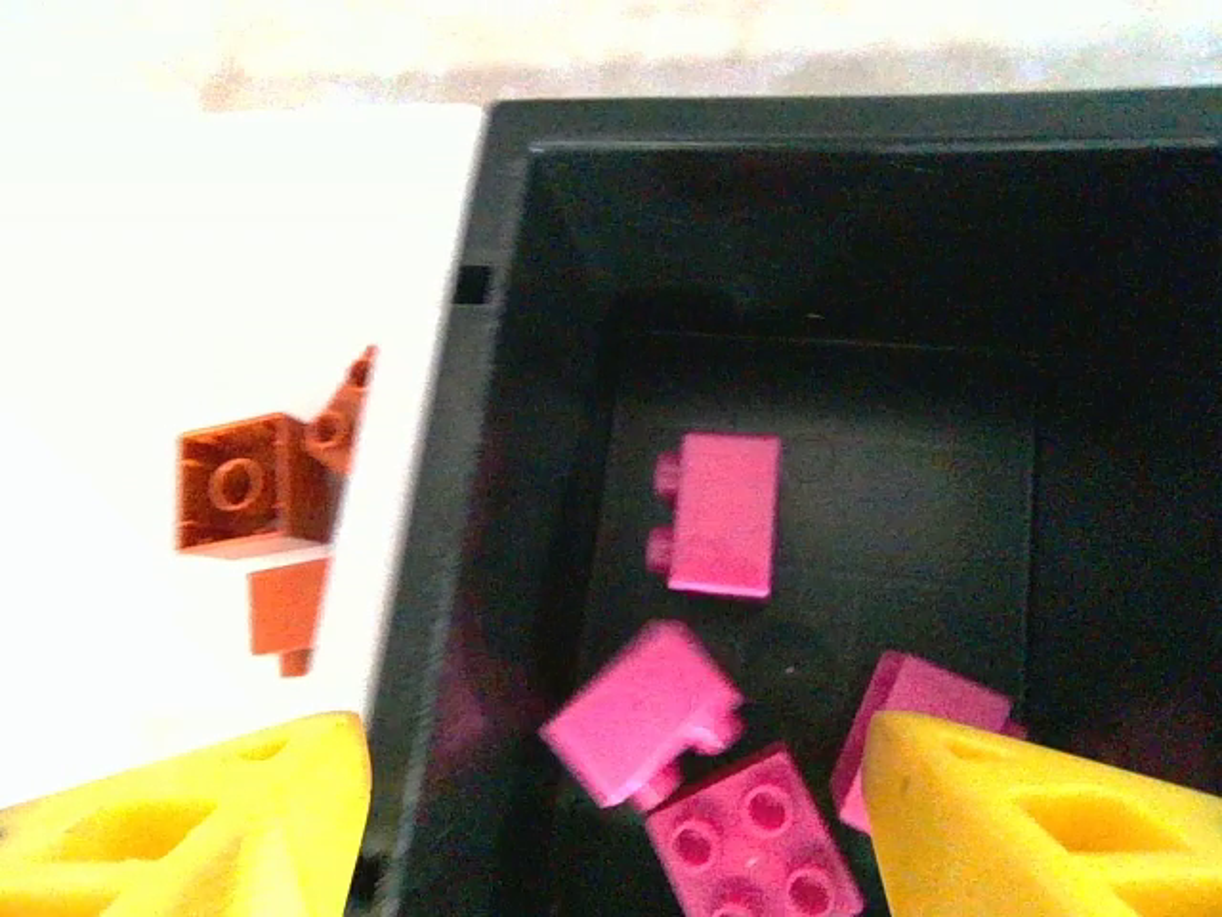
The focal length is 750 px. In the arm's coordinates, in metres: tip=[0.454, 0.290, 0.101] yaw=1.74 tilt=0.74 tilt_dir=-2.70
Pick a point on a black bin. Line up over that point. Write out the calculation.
Black bin: at (957, 295)
Spot straight below the gripper: (681, 720)
Offset right in the image: about 0.059 m
Offset up in the image: about 0.081 m
Image right, in the arm's axes = (cos(yaw), sin(yaw)) = (cos(1.74), sin(1.74)) = (-0.168, 0.986)
Image up, in the arm's axes = (-sin(yaw), cos(yaw)) = (-0.986, -0.168)
Move = offset right * image right + offset up * image up = 0.059 * (-0.168, 0.986) + 0.081 * (-0.986, -0.168) = (-0.090, 0.045) m
New position = tip + move = (0.454, 0.290) + (-0.090, 0.045) = (0.364, 0.335) m
Distance to move = sqrt((-0.090)^2 + 0.045^2) = 0.101 m
Already lined up (within 0.02 m)? 0.101 >= 0.02, so no
